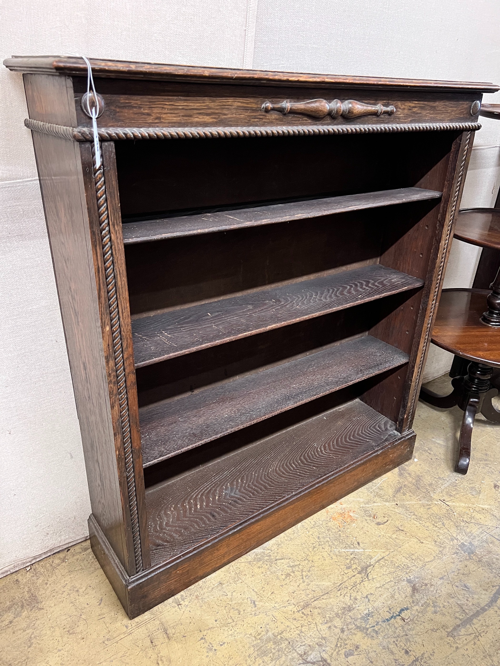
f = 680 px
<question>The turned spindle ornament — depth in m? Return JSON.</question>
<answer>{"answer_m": 1.40}</answer>
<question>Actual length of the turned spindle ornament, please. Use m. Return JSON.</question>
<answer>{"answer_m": 0.27}</answer>
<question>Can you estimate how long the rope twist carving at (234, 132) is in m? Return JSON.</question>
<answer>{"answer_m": 0.85}</answer>
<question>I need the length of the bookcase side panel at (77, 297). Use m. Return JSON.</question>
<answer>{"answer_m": 1.01}</answer>
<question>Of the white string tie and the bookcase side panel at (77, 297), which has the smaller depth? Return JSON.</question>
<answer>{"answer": "white string tie"}</answer>
